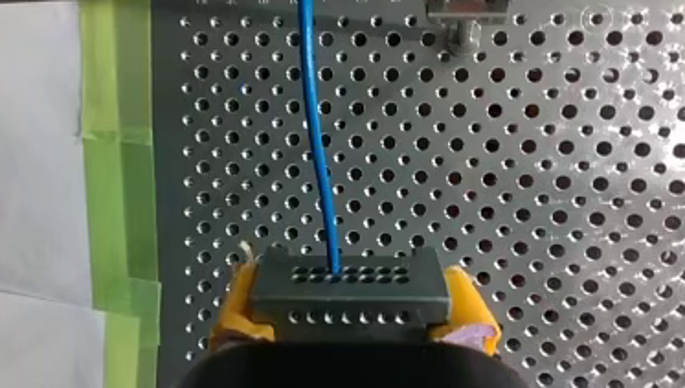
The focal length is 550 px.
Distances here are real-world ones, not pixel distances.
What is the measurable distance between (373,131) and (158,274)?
0.577ft

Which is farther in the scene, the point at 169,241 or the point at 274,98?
the point at 169,241

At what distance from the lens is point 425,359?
0.08m

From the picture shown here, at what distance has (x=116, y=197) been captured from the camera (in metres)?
0.37

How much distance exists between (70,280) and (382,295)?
345 millimetres

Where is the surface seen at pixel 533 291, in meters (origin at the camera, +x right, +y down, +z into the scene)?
(0.114, 0.058, 0.329)

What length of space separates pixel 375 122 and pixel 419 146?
0.100 ft

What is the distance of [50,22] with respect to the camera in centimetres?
36.7

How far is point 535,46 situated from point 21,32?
32.8cm

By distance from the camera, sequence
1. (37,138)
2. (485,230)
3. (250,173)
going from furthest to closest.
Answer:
(37,138) > (250,173) > (485,230)

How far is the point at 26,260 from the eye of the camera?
0.40m

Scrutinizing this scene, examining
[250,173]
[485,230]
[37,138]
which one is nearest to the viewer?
[485,230]

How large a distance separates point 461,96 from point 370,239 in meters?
0.10

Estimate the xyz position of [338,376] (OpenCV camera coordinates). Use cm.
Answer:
(-0.1, 2.6, 7.8)

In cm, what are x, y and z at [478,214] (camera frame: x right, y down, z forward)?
(8.1, 1.2, 33.0)

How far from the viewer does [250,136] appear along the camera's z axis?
35.0 centimetres

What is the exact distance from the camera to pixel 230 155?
1.161 feet

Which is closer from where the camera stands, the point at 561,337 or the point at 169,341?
the point at 561,337

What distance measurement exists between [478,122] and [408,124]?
4.1 cm

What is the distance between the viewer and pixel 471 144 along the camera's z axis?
0.33 meters

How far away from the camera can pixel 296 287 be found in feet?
0.37

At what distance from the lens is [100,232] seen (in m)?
0.38
